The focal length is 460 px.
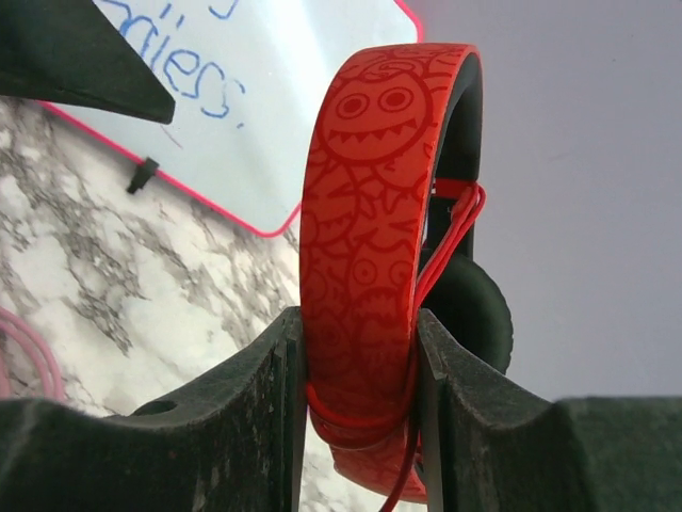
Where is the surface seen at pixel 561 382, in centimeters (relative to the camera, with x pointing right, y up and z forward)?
(28.9, -16.6, 58.2)

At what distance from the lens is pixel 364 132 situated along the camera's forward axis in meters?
0.120

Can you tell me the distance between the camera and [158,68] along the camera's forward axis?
0.452 metres

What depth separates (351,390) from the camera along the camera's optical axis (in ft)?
0.411

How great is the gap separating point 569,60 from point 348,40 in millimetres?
225

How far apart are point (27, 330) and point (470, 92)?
1.198 ft

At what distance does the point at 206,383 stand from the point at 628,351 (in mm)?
566

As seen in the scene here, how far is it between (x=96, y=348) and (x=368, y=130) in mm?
390

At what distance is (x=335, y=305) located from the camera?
12.0 cm

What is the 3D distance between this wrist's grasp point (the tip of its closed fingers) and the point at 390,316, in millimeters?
35

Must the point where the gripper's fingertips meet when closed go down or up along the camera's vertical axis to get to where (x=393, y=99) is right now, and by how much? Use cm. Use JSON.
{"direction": "up", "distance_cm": 6.1}

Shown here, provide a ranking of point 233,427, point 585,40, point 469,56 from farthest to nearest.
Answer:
point 585,40 > point 469,56 > point 233,427

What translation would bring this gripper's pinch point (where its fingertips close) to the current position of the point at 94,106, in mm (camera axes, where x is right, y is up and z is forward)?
(-105, 80, 43)

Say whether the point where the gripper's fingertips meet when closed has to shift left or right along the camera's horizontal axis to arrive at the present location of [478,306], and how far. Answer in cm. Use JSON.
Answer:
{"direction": "right", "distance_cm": 5.9}

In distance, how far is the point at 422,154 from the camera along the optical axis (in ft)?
0.370

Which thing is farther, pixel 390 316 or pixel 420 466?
pixel 420 466

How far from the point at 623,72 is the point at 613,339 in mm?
298

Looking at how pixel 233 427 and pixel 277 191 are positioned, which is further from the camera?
pixel 277 191

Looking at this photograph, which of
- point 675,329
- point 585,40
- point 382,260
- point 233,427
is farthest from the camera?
point 675,329

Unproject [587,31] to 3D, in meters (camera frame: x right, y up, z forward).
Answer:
(0.234, 0.213, 0.417)

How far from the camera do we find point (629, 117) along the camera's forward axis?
424mm

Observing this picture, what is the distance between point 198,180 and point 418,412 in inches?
17.15

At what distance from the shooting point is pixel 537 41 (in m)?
0.447

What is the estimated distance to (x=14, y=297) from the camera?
1.294 ft

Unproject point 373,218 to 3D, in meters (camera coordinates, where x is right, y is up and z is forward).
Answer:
(0.008, 0.009, 0.114)

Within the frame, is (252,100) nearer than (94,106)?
No

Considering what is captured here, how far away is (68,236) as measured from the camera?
437mm
